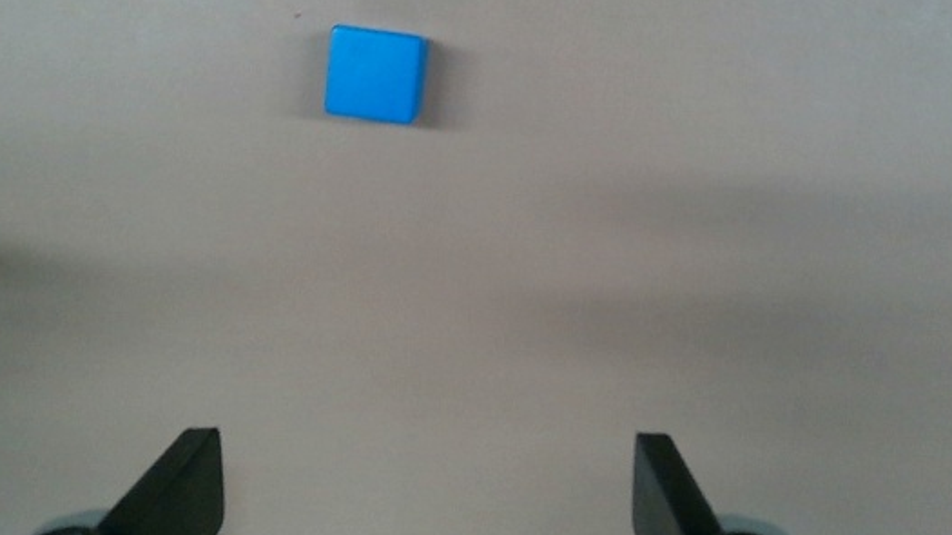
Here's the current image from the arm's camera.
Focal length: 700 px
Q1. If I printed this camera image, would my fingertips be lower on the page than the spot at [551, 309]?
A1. Yes.

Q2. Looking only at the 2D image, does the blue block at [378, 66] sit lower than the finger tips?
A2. No.

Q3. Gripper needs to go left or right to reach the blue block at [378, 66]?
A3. Hmm, left.

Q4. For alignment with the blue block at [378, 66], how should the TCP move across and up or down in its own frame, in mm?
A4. Go 43 millimeters left and 104 millimeters up.

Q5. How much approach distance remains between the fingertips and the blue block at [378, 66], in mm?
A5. Still 234 millimeters.

